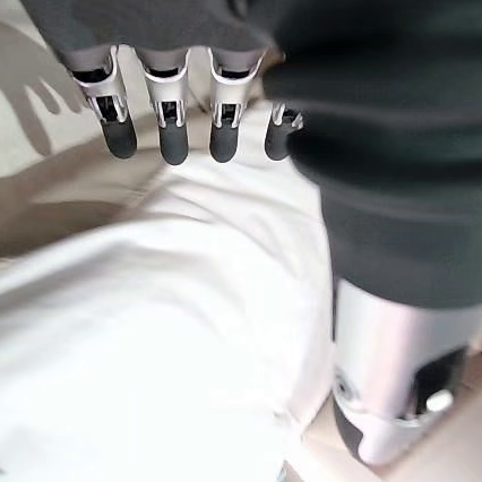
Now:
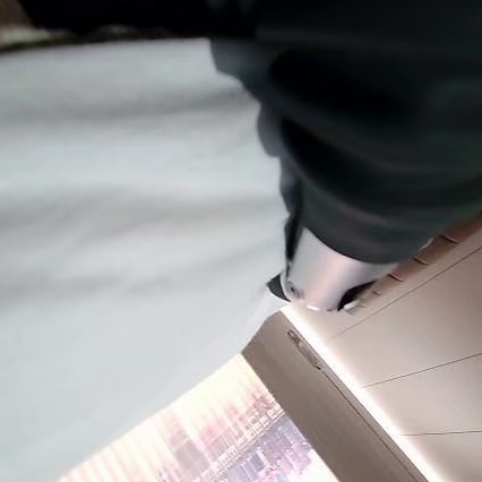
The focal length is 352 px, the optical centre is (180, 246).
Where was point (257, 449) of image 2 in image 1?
out of view
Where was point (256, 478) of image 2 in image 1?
out of view
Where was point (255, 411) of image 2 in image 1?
out of view
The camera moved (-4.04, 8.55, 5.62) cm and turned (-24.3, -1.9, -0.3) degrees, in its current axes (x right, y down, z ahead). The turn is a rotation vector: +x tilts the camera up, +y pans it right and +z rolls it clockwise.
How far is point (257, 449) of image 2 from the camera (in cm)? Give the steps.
Match in image 1: out of view, so can't triangulate
Depth ≈ 155.2 cm
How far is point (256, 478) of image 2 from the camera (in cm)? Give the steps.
Match in image 1: out of view, so can't triangulate
Depth ≈ 148.6 cm
